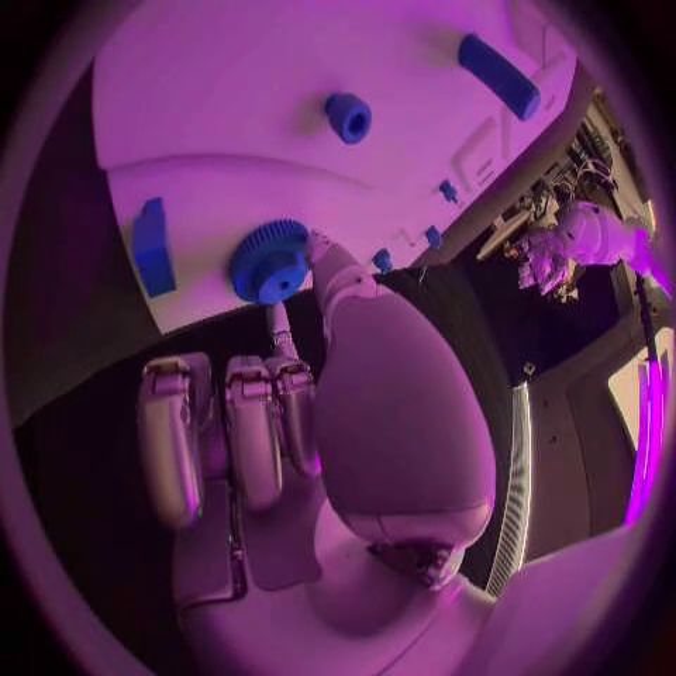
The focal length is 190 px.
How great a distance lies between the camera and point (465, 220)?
294mm

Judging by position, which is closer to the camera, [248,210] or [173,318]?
[248,210]

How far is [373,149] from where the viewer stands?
0.080 metres

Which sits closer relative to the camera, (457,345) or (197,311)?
(197,311)

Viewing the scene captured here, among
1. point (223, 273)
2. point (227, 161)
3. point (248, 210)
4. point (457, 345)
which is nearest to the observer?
point (227, 161)

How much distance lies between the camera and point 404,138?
8.0 centimetres

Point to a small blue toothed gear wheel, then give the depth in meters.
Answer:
(271, 259), 0.106 meters

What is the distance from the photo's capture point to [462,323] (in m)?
1.354

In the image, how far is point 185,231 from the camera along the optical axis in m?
0.068

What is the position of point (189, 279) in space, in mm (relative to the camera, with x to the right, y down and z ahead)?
(-85, -27, 91)

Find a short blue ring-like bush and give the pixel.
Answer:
(348, 116)

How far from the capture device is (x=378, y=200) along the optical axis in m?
0.131

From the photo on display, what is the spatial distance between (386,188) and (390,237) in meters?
0.087

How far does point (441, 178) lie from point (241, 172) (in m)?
0.177

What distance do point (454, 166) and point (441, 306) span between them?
1.296 metres

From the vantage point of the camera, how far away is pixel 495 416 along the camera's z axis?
1169 mm

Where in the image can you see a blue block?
(152, 247)

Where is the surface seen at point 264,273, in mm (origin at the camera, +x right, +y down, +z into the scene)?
(-41, -30, 106)

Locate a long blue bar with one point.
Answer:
(497, 73)

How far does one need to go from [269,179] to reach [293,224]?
0.032 metres

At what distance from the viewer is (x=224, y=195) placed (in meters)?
0.067
